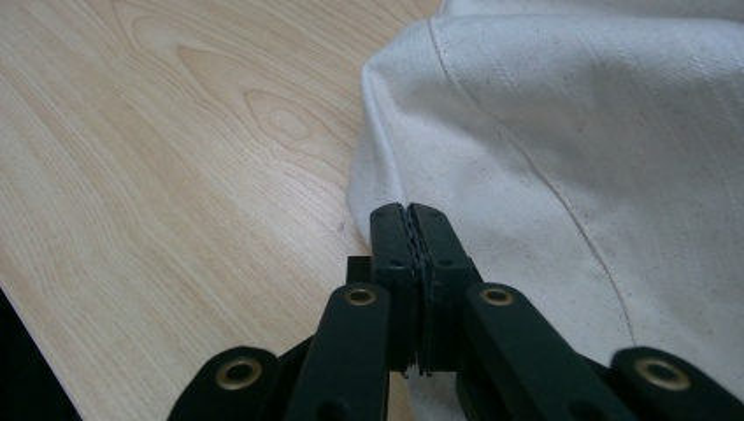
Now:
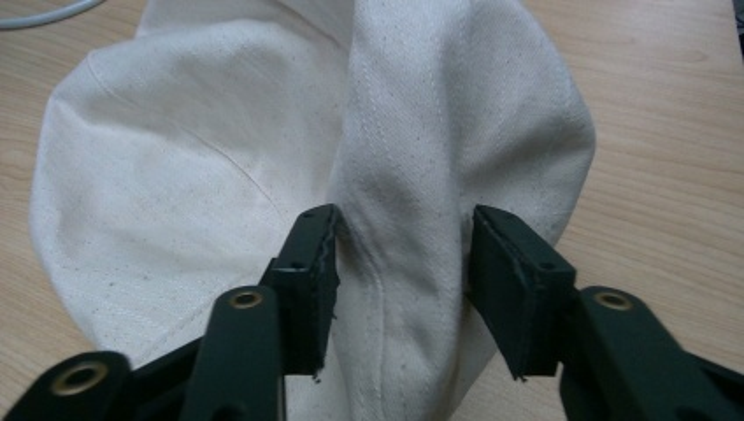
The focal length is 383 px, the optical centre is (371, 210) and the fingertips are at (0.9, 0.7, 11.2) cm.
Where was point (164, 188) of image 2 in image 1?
[486, 231]
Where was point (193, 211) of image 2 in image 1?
[514, 267]
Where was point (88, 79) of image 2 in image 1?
[428, 57]
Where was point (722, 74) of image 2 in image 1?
out of view
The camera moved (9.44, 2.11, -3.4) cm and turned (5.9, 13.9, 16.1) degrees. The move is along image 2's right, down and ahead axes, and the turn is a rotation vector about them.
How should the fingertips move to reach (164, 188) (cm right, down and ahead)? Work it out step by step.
Match in image 1: (486, 231)
Lens distortion: small
Without the rotation = (486, 231) rotated by (-5.9, -13.9, -16.1) degrees = (398, 250)
Shift in x = 398 - 164 = 234 px
Pixels from centre = 398 - 371 = 27 px
Depth = (focal length × move right - pixels from centre × move ahead) / shift = (383 × 9.44 - 27 × (-3.4)) / 234 = (3615.52 - (-91.8)) / 234 = 3707.32 / 234 = 15.8 cm
Right of the camera = (x - centre x) × depth / focal length = (164 - 371) × 15.8 / 383 = -8.5 cm
Down from the camera = (y - centre y) × depth / focal length = (188 - 210) × 15.8 / 383 = -0.9 cm
Offset = (right, down, depth) - fingertips = (-8.5, -0.9, 15.8) - (0.9, 0.7, 11.2) = (-9.4, -1.6, 4.6) cm
Between the fingers? no
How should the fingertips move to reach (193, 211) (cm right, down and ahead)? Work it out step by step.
Match in image 1: (514, 267)
Lens distortion: small
Without the rotation = (514, 267) rotated by (-5.9, -13.9, -16.1) degrees = (432, 275)
Shift in x = 432 - 193 = 239 px
Pixels from centre = 432 - 371 = 61 px
Depth = (focal length × move right - pixels from centre × move ahead) / shift = (383 × 9.44 - 61 × (-3.4)) / 239 = (3615.52 - (-207.4)) / 239 = 3822.92 / 239 = 16.0 cm
Right of the camera = (x - centre x) × depth / focal length = (193 - 371) × 16.0 / 383 = -7.4 cm
Down from the camera = (y - centre y) × depth / focal length = (211 - 210) × 16.0 / 383 = 0.0 cm
Offset = (right, down, depth) - fingertips = (-7.4, 0.0, 16.0) - (0.9, 0.7, 11.2) = (-8.3, -0.7, 4.8) cm
Between the fingers? no
